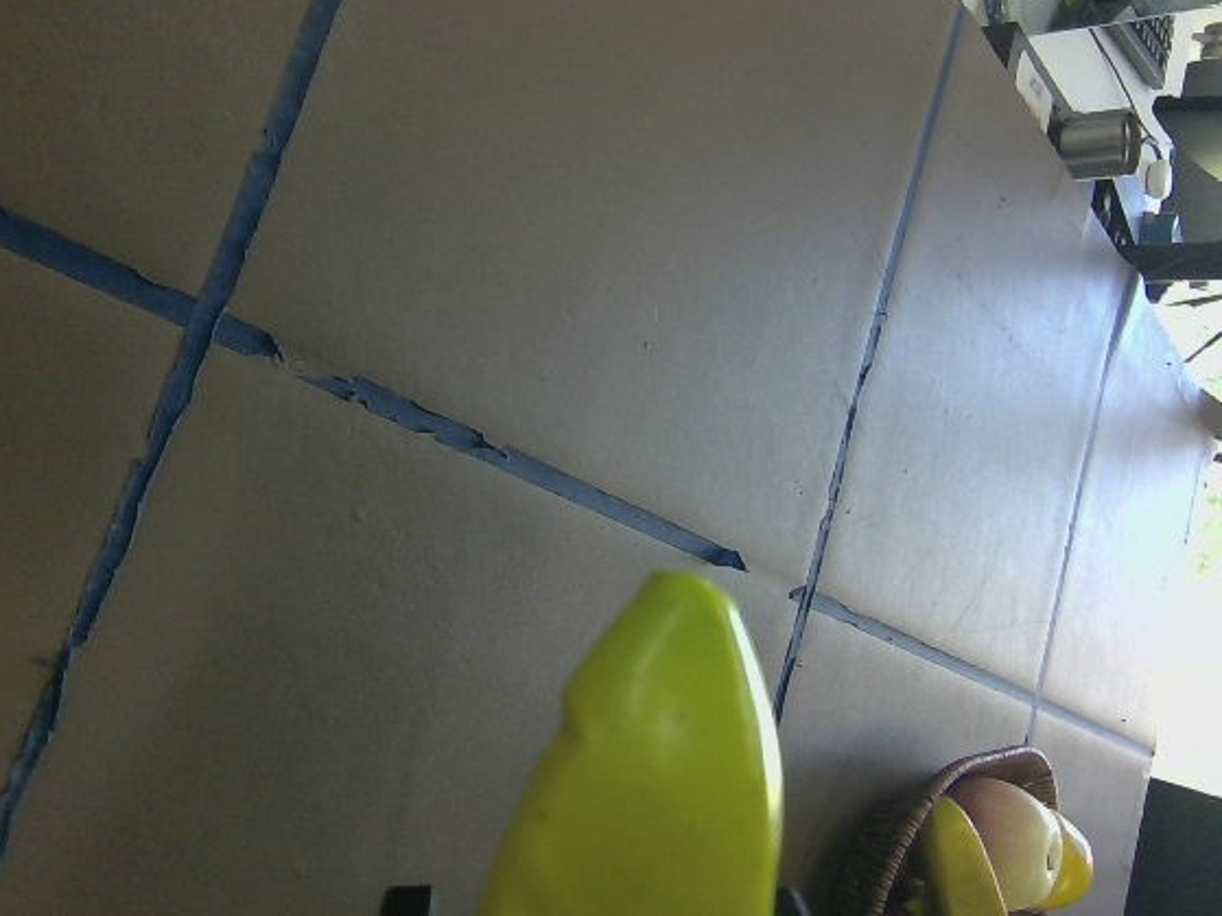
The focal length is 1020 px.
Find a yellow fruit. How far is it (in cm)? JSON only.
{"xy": [952, 855], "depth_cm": 61.0}
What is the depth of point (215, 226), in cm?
31.8
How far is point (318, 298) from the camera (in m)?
0.345
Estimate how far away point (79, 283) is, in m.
0.291
